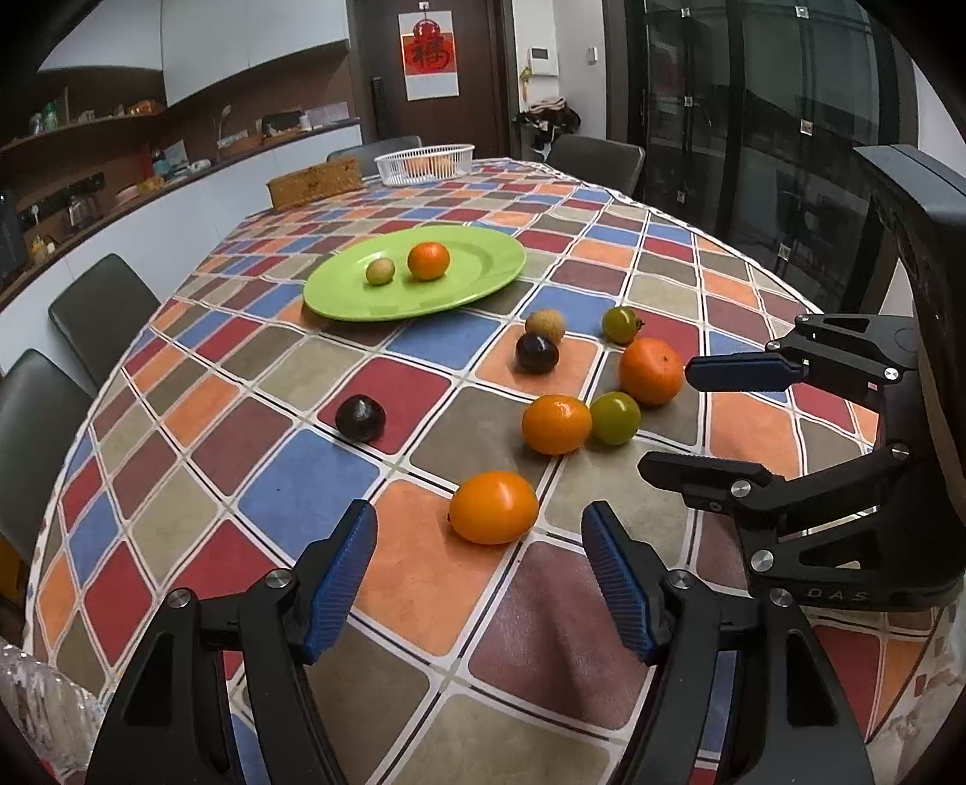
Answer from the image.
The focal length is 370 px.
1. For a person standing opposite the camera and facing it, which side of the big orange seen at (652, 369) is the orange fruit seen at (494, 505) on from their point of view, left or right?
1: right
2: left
1
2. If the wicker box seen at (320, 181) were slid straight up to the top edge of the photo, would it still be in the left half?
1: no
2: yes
2
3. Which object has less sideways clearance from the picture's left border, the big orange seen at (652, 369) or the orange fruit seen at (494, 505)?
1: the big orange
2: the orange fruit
2
